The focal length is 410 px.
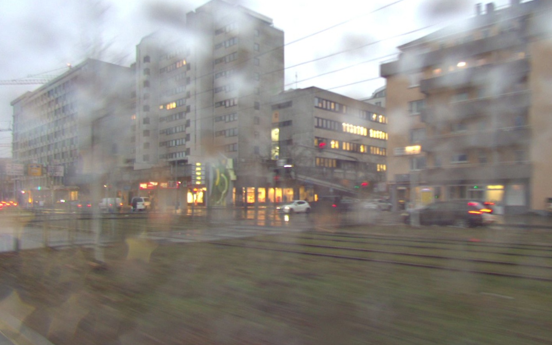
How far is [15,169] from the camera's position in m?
69.4

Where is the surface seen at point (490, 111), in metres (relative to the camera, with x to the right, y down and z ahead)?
(18.01, -5.02, 33.13)

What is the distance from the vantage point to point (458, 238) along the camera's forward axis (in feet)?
46.1

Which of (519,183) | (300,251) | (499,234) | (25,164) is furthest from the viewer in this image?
(25,164)

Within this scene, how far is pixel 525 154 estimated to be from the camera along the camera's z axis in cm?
3235

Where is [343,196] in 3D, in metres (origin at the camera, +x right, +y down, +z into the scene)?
(11.84, 4.08, 70.25)

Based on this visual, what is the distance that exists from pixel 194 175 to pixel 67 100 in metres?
44.1

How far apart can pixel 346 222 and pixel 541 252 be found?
10681 millimetres

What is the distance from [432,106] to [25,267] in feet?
121

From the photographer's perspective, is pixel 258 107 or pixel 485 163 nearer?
pixel 485 163

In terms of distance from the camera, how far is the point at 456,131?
36751mm

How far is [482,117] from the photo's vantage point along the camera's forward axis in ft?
115

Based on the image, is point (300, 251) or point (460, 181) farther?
point (460, 181)

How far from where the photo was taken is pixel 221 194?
5736cm

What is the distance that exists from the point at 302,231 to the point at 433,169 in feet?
78.9

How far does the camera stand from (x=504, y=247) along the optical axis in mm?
11475

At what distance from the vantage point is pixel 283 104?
78550mm

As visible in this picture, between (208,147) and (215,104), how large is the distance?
8.15 meters

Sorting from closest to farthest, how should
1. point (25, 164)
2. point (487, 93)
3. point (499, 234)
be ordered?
1. point (499, 234)
2. point (487, 93)
3. point (25, 164)

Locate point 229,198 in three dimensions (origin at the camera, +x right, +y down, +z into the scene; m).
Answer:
(-6.20, 3.48, 56.07)

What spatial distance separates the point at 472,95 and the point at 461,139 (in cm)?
429

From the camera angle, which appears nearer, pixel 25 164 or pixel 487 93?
pixel 487 93

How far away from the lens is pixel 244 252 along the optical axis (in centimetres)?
1167
